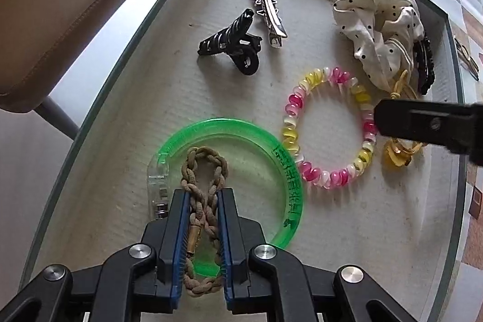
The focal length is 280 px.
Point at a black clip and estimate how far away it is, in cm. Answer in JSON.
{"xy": [233, 41], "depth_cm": 14.3}
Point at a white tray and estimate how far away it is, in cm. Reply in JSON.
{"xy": [389, 224], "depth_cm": 13.6}
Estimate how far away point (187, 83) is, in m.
0.156
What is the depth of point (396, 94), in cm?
14.4
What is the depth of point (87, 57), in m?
0.795
